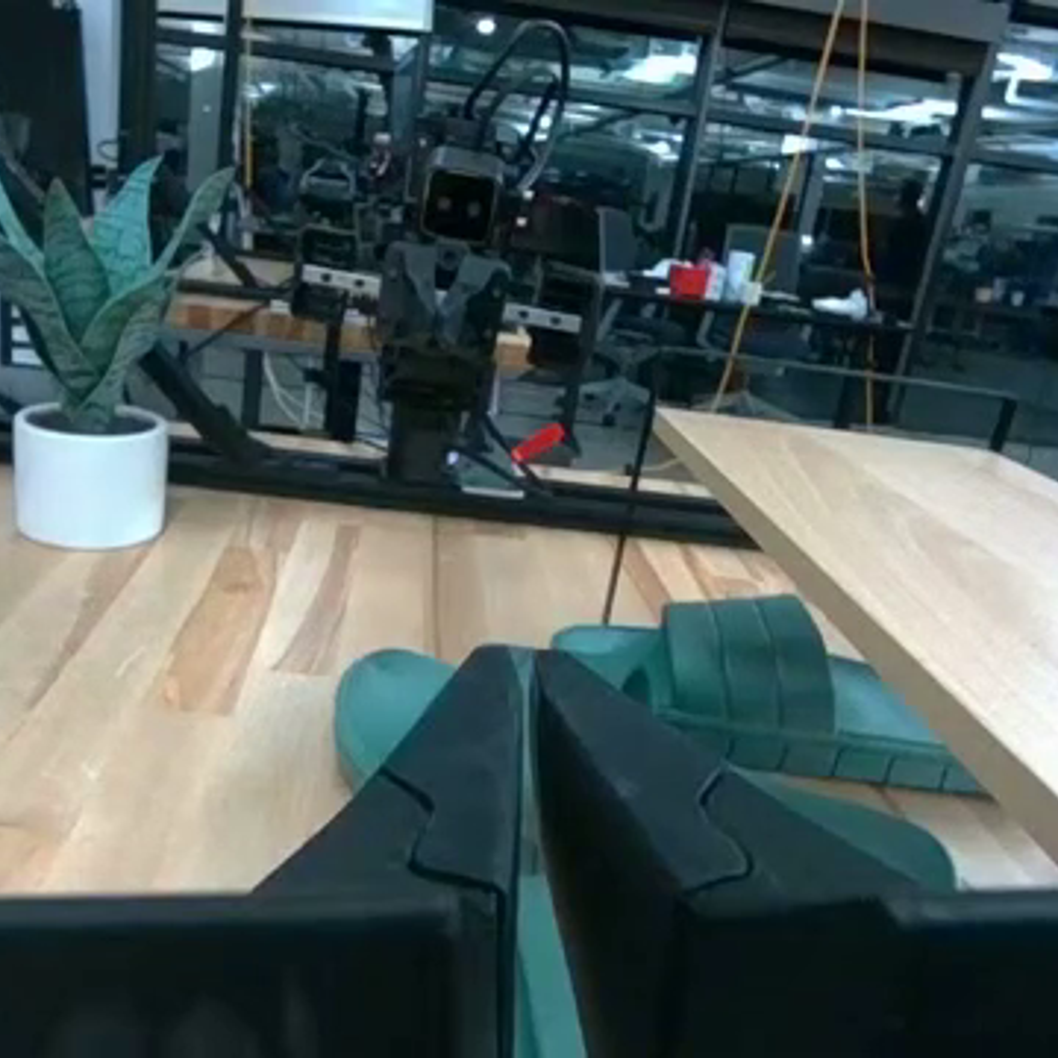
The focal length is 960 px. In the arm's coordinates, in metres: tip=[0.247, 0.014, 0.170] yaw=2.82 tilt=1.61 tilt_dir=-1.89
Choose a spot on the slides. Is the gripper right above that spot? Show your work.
Slides: pixel (768, 683)
Where the gripper would land: below the picture
Offset right in the picture: about 0.159 m
Offset up in the picture: about 0.312 m
Picture right, in the arm's axes = (cos(yaw), sin(yaw)) = (cos(2.82), sin(2.82)) = (-0.949, 0.316)
Picture up, in the arm's axes = (-sin(yaw), cos(yaw)) = (-0.316, -0.949)
Move = offset right * picture right + offset up * picture up = 0.159 * (-0.949, 0.316) + 0.312 * (-0.316, -0.949) = (-0.249, -0.246) m
Goal = tip + move = (0.247, 0.014) + (-0.249, -0.246) = (-0.002, -0.232) m
Distance to move = sqrt((-0.249)^2 + (-0.246)^2) = 0.350 m
Lined up (within 0.02 m)? 0.350 >= 0.02, so no
